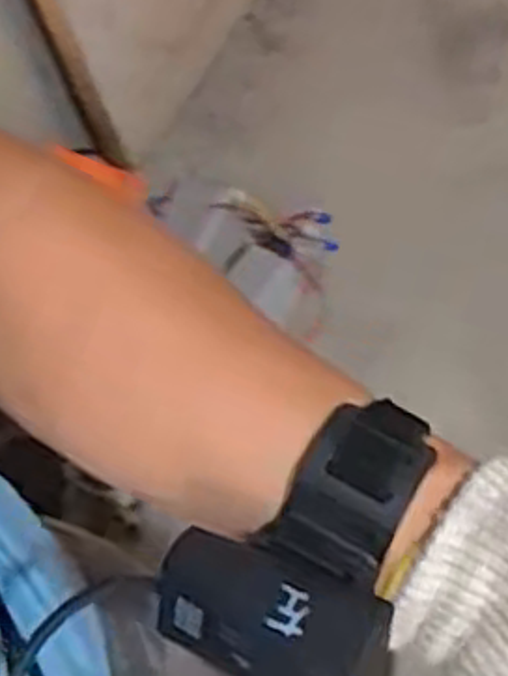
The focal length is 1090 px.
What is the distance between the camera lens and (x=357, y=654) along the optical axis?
1.038ft

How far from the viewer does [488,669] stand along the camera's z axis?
334 mm

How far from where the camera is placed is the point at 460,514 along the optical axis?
0.34 meters

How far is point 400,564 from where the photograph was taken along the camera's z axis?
34.3cm

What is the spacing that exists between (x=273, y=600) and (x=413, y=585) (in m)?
0.04

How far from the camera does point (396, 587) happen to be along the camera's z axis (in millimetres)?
342

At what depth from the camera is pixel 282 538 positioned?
346 millimetres

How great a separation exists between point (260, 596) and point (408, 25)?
151.5cm

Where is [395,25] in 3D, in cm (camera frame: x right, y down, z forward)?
(22.9, -51.1, 171.5)

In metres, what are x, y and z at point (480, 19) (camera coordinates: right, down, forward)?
(0.374, -0.525, 1.721)

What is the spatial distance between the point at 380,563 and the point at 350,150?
1.31 meters

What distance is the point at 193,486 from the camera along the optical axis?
370 millimetres

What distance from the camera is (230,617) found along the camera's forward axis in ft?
1.09

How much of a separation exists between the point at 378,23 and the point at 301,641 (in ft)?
5.03

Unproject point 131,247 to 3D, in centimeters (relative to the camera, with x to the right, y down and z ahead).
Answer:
(-4.1, -3.1, 37.4)

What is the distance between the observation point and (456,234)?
1516 mm
